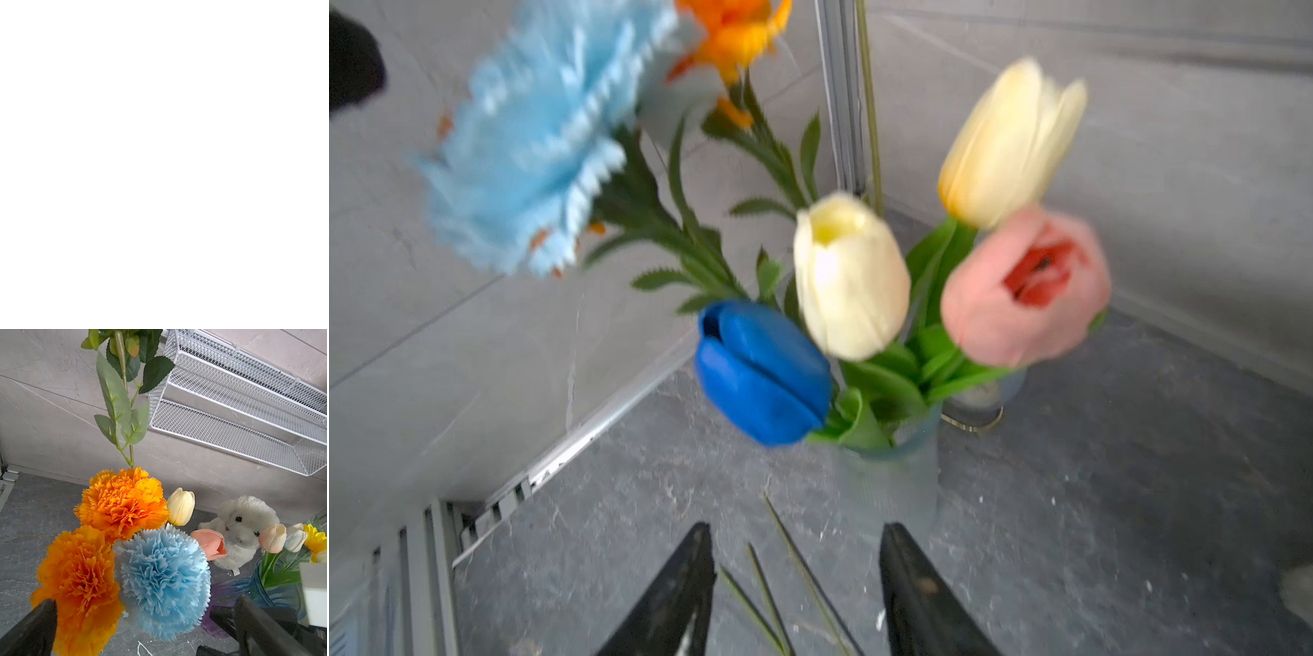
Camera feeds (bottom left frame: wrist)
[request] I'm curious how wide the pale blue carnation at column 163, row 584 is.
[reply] 6.2 cm
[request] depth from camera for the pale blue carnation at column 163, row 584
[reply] 13.0 cm
